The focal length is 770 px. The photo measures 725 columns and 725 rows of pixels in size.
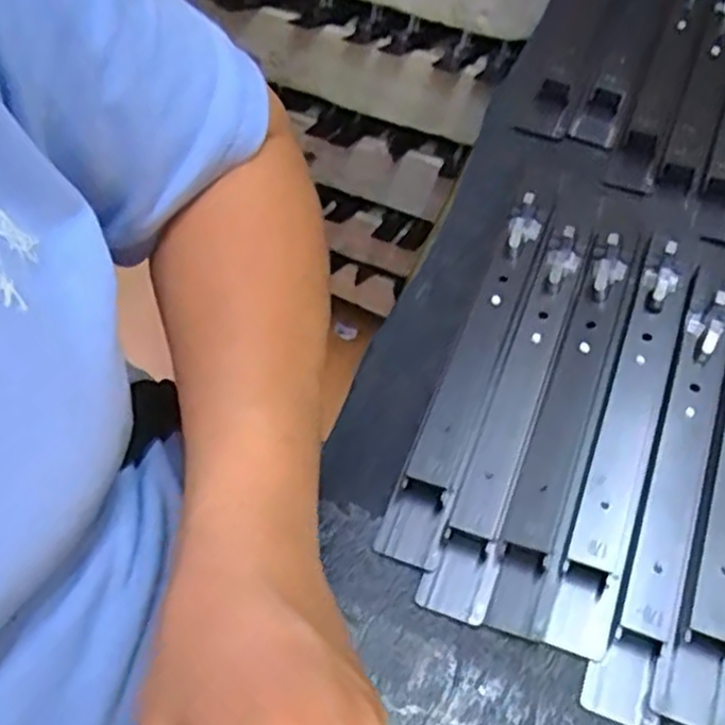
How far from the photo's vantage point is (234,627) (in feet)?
0.70

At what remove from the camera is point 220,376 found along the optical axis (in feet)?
0.90

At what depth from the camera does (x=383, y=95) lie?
0.79 meters

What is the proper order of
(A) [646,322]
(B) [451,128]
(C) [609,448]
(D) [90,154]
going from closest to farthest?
(D) [90,154], (C) [609,448], (A) [646,322], (B) [451,128]

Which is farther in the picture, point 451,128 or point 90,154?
point 451,128

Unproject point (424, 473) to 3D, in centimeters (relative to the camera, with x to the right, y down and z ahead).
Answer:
(2.4, 4.2, 29.4)

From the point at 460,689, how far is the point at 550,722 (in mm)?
31

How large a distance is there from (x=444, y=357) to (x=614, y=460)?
0.263 feet

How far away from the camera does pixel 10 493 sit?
22.1 centimetres

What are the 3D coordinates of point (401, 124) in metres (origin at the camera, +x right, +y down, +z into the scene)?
(0.041, -0.250, 0.813)

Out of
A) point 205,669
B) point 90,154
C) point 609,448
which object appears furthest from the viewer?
point 609,448

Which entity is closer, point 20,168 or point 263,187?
point 20,168

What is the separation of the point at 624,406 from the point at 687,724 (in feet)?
0.38

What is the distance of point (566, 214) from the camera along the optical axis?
0.36 metres

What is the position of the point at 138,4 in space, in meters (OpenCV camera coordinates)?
(-0.075, -0.121, 0.261)

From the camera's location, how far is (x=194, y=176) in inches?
11.71

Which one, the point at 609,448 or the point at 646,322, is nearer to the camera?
the point at 609,448

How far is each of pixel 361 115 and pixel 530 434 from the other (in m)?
0.61

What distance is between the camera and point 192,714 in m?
0.20

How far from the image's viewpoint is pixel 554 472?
0.955 ft

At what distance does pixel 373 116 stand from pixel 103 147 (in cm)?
60.1

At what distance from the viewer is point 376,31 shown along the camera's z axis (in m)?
0.75

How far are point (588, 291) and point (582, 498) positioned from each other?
9.6cm
